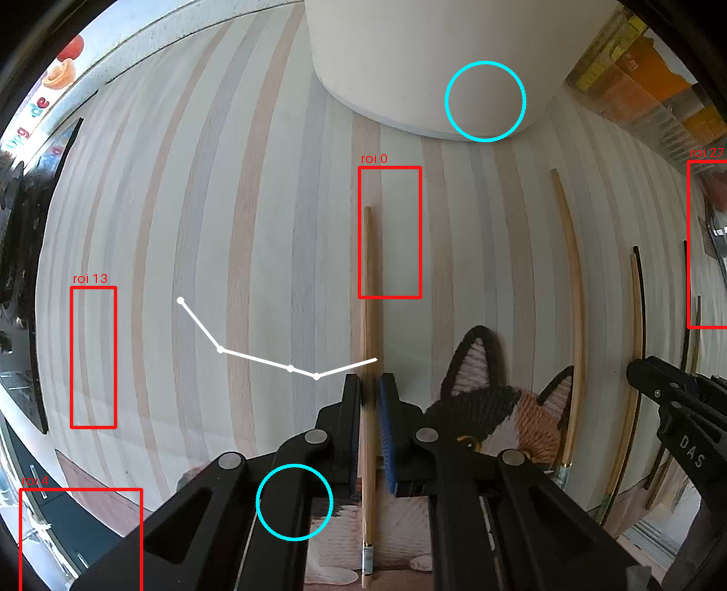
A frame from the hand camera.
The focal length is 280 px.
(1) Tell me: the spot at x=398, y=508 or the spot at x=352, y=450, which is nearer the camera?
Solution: spot at x=352, y=450
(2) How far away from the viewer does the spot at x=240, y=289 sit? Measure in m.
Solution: 0.13
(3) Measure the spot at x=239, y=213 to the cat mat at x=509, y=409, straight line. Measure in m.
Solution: 0.18
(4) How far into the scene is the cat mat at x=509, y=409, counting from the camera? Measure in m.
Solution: 0.13
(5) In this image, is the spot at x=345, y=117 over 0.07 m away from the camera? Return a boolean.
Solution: True
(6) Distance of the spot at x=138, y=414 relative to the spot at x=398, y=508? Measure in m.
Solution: 0.17
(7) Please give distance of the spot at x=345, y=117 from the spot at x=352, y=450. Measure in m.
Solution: 0.16
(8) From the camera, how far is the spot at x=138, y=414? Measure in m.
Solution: 0.13
